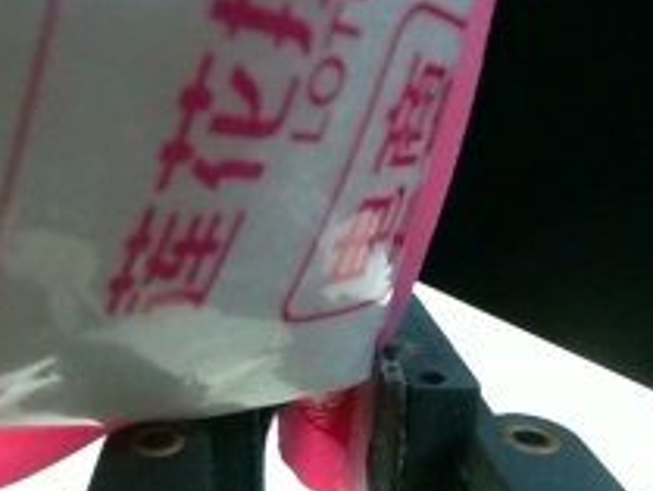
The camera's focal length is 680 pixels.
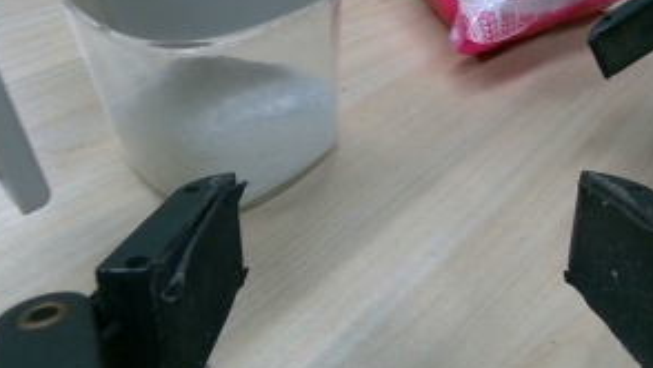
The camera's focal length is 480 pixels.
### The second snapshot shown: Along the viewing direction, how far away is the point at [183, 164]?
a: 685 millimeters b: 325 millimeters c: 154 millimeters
c

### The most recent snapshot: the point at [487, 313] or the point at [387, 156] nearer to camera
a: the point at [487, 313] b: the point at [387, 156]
a

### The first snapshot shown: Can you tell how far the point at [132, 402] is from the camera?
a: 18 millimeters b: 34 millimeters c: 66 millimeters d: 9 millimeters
c

